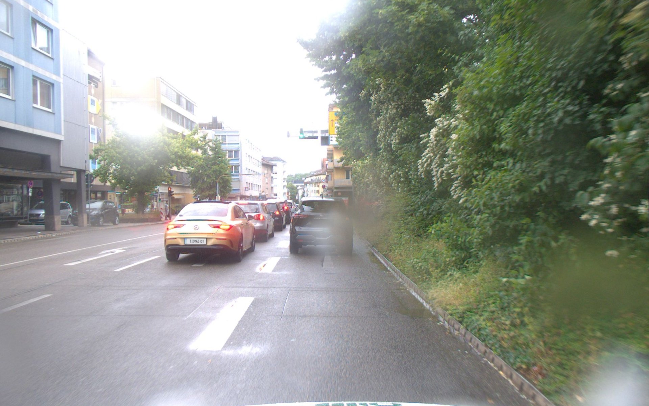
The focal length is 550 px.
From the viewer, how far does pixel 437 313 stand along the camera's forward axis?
7.98m

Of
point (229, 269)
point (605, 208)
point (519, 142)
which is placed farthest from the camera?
point (229, 269)

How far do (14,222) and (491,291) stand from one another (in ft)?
110

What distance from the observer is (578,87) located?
14.4ft

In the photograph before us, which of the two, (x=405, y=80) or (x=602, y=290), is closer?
(x=602, y=290)

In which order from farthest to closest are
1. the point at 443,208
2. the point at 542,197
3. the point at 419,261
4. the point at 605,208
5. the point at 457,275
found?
the point at 443,208 > the point at 419,261 > the point at 457,275 > the point at 542,197 > the point at 605,208

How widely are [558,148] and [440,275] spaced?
3.32 metres

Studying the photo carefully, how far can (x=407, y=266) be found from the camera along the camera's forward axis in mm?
11103

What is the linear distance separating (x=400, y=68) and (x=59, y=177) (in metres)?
23.5

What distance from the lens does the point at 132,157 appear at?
143 ft

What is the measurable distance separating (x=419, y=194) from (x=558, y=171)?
803 centimetres

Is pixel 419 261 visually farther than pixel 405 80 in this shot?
No

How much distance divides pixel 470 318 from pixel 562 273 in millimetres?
1154

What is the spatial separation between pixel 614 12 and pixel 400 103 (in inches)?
386

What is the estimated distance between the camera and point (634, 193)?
4263mm

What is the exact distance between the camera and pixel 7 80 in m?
25.3

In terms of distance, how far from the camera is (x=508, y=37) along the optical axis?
5601mm

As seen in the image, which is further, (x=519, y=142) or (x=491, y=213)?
(x=491, y=213)

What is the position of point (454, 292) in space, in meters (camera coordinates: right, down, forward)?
(1.62, 1.15, 7.10)

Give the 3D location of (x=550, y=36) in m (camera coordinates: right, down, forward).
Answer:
(1.93, -1.36, 4.77)

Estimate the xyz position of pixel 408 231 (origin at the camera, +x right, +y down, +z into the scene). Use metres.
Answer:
(1.69, 0.65, 11.81)

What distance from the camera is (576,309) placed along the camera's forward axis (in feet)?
15.3

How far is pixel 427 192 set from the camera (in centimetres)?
1200
